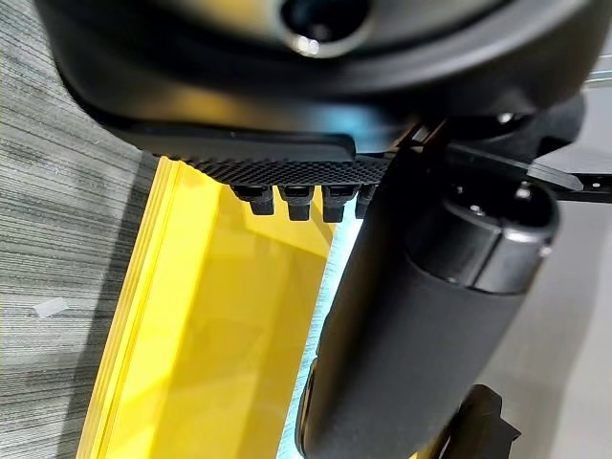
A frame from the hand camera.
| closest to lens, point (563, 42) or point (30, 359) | point (563, 42) |
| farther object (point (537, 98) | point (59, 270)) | point (59, 270) |
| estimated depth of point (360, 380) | 7 centimetres |
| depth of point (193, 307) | 46 centimetres |
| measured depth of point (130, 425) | 42 centimetres |
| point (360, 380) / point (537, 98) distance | 7 centimetres |
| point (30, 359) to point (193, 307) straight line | 26 centimetres |
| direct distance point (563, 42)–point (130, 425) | 57 centimetres |
